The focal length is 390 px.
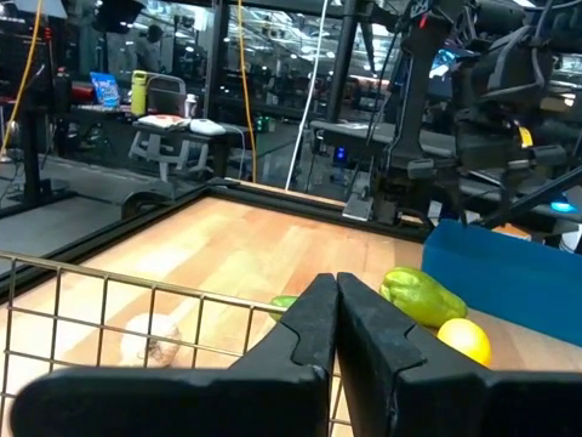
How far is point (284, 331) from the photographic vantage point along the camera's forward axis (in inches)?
2.75

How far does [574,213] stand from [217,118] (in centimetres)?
296.5

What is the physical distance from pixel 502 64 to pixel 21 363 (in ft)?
1.71

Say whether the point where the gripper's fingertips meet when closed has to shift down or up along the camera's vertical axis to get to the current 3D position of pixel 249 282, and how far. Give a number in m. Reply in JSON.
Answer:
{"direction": "down", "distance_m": 0.062}

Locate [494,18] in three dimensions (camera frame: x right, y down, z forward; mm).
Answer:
(246, -241, 468)

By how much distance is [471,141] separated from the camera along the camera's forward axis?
469mm

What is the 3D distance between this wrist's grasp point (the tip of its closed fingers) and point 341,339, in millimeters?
22

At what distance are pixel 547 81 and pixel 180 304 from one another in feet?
1.51

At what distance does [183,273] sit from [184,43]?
3.24 meters

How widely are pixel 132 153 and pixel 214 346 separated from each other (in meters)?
2.89

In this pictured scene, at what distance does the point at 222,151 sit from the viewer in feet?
7.29

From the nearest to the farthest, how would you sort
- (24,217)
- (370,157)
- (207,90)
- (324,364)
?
1. (324,364)
2. (370,157)
3. (24,217)
4. (207,90)

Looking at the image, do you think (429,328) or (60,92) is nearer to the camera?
(429,328)

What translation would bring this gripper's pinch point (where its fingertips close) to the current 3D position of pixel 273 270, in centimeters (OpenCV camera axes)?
(-3.7, 5.2, 43.9)

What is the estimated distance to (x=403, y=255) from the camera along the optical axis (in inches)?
26.39

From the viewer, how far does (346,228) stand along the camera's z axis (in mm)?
753

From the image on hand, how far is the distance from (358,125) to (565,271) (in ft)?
2.50

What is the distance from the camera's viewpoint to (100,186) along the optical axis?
312.6 centimetres

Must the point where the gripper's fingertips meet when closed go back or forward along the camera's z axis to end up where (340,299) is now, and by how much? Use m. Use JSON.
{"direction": "back", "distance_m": 0.022}

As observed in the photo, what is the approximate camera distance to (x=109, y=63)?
11.013ft

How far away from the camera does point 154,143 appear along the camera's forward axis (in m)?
2.90

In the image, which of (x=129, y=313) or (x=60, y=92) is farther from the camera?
(x=60, y=92)

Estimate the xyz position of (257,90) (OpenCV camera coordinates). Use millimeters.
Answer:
(-288, -1110, 3428)

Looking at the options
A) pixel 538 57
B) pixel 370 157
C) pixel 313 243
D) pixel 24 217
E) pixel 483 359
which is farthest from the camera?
pixel 24 217

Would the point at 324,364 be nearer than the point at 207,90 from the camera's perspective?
Yes

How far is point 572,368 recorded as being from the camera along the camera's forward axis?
1.394 ft

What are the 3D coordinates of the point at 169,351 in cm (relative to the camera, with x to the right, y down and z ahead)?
(-10.0, 10.9, 32.2)
